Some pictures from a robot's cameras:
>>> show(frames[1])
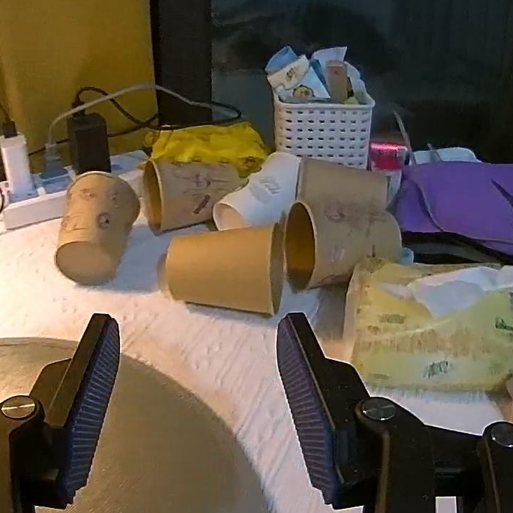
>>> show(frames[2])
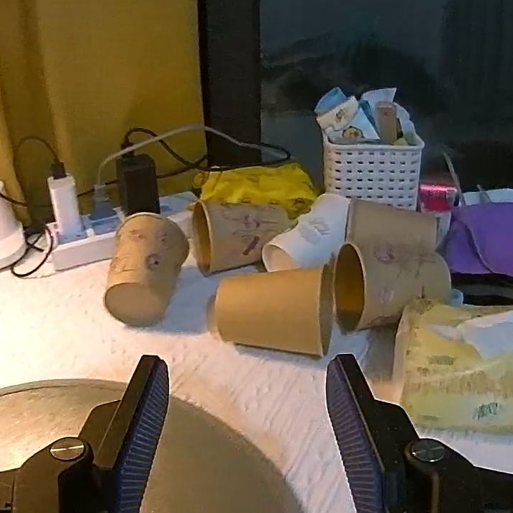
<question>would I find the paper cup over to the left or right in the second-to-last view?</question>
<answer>left</answer>
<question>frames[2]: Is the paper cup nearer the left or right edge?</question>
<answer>left</answer>
